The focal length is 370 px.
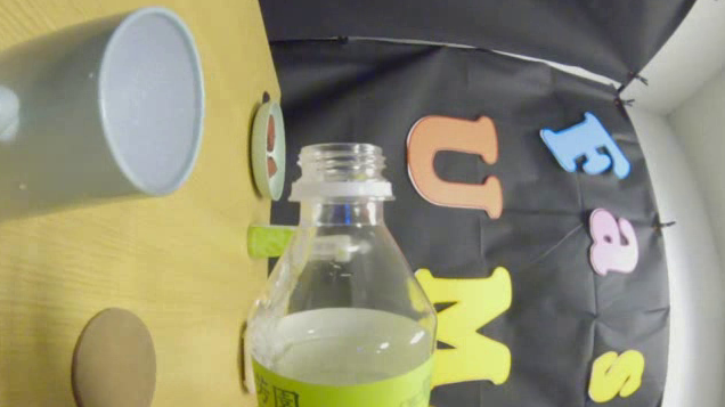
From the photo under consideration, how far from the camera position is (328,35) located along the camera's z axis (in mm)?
995

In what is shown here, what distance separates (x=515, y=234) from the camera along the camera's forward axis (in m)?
0.916

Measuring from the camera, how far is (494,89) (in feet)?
3.484

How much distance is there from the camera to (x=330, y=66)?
0.990m

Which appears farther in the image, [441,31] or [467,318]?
[441,31]

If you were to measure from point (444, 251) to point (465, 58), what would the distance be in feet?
2.395

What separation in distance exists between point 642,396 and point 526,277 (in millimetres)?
728

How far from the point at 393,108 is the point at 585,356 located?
95.7 cm

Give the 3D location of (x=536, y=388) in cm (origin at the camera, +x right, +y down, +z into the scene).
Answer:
(47.2, 53.4, 77.2)

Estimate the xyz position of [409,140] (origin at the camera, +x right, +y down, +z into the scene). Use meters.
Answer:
(0.123, -0.191, 0.950)

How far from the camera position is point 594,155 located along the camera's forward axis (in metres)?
1.063

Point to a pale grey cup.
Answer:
[65, 117]

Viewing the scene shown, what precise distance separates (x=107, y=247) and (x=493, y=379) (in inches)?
35.18

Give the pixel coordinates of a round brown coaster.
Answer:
(115, 373)

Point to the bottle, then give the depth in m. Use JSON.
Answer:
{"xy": [345, 380], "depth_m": 0.086}

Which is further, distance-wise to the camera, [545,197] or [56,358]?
[545,197]

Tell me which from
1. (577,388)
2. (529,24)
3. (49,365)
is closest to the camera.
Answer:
(49,365)

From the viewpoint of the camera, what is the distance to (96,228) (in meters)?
0.210

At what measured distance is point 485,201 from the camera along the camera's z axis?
932mm

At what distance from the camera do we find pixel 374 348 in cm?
9.1
